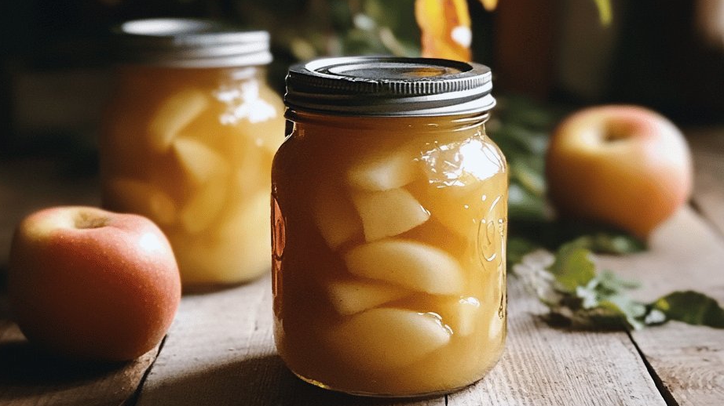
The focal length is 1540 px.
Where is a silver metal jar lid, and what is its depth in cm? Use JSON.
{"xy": [389, 87], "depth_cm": 59.2}
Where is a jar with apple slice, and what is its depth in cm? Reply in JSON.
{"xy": [388, 227], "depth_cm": 59.7}
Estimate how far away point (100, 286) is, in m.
0.633
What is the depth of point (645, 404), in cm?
60.5
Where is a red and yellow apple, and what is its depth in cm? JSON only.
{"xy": [92, 282], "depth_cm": 63.3}
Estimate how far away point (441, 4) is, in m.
0.740
